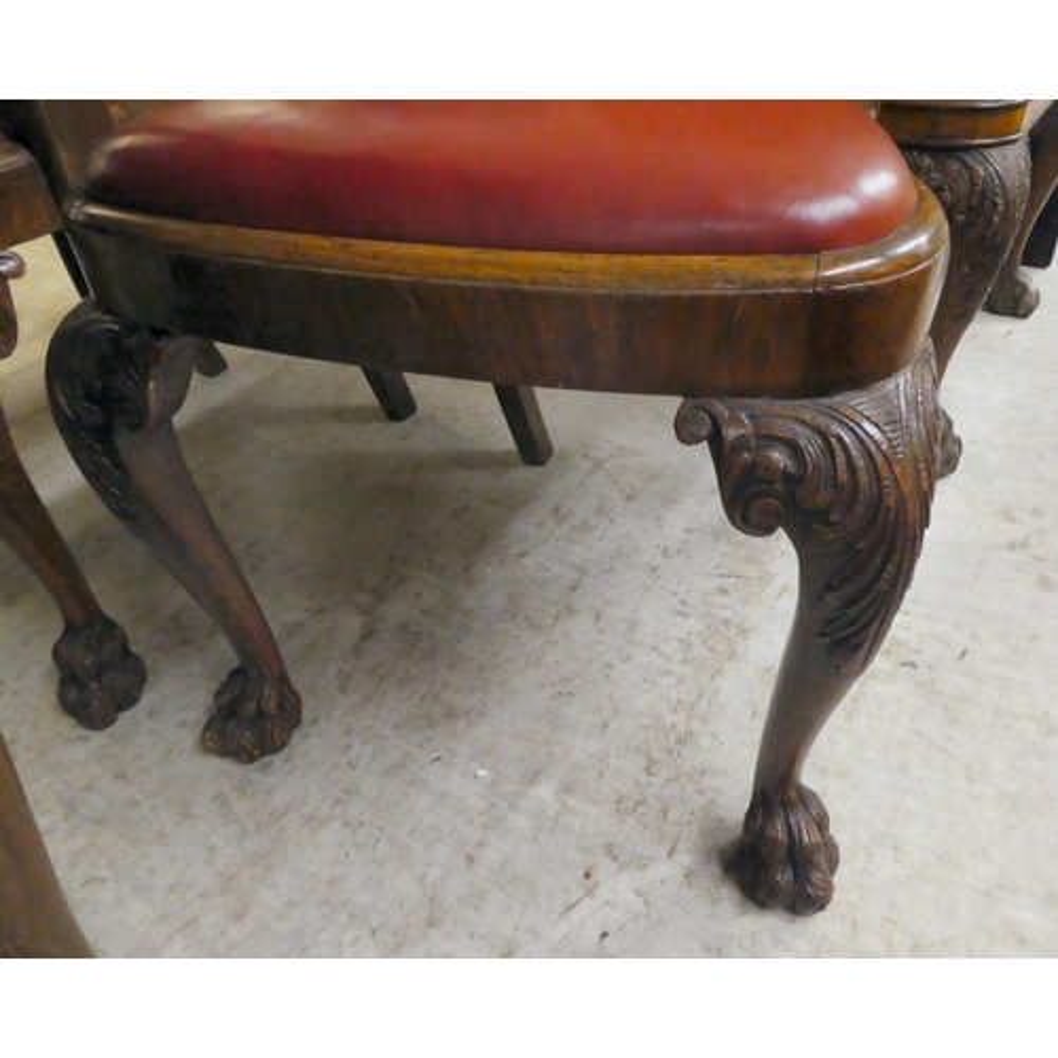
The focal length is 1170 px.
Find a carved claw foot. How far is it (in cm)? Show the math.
Position in the image: (786, 851)
Edge pixels: (781, 792), (794, 913)
Size in the image = sqrt((794 - 781)**2 + (913 - 792)**2) = 122 px
Physical size ~ 8.3 cm
Depth = focal length * physical size / size in the image = 1170 * 8.3 / 122 = 79.6 cm
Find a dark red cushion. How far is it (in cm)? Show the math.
Position in the image: (519, 172)
Edge pixels: (94, 159), (913, 185)
Size in the image = sqrt((913 - 94)**2 + (185 - 159)**2) = 819 px
Physical size ~ 40.9 cm
Depth = focal length * physical size / size in the image = 1170 * 40.9 / 819 = 58.4 cm
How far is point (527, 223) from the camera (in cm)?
57.8
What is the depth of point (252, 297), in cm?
65.7
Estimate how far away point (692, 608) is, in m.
1.061
